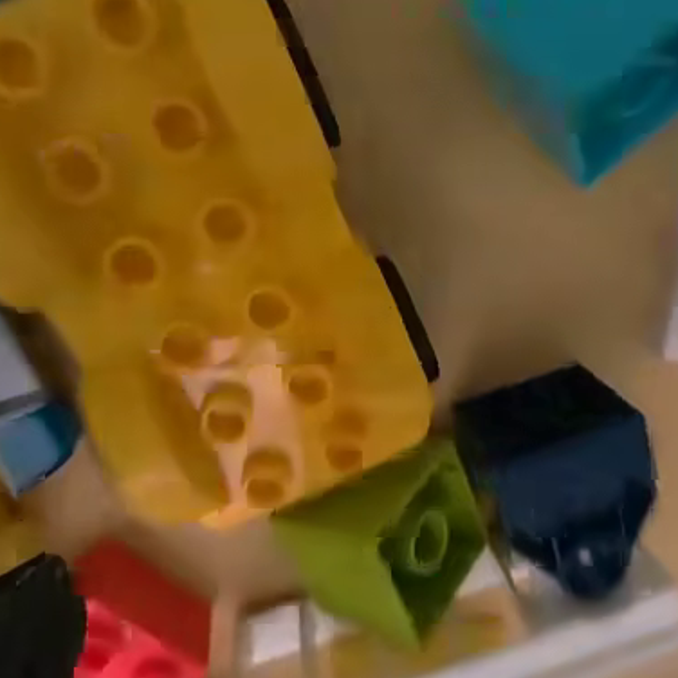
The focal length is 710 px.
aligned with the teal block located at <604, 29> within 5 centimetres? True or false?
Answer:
False.
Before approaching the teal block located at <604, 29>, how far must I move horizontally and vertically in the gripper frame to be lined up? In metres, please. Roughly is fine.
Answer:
It's 0.03 metres right and 0.07 metres up in the gripper's frame.
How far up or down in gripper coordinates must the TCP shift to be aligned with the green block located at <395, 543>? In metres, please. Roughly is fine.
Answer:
The gripper should go 0.03 metres down.
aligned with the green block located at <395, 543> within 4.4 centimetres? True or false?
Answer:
True.
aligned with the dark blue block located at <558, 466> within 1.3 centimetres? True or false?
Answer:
False.
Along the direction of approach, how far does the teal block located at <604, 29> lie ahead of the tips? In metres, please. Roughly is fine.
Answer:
0.06 metres.
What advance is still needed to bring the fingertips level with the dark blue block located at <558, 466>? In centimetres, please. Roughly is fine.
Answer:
4 centimetres in the pointing direction.
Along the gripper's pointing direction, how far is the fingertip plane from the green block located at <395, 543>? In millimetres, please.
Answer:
Roughly 44 millimetres.
